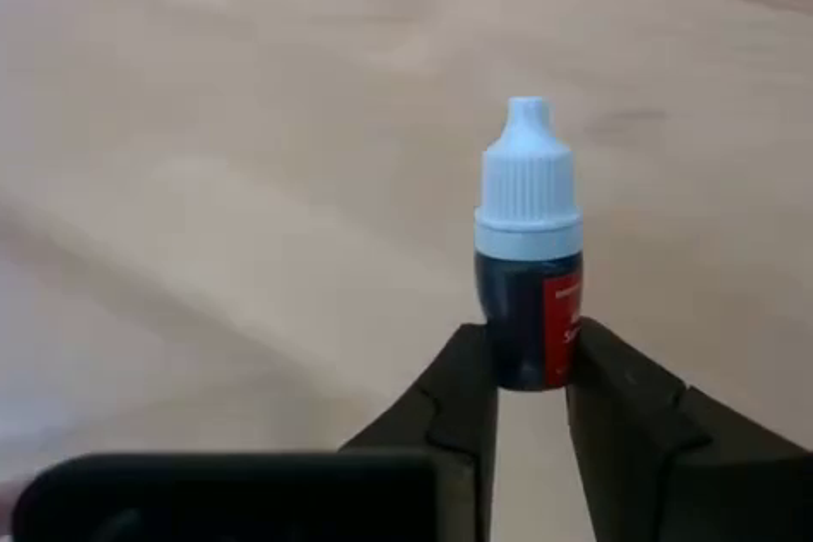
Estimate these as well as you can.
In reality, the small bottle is 18mm wide.
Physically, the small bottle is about 50mm in length.
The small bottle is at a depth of 91mm.
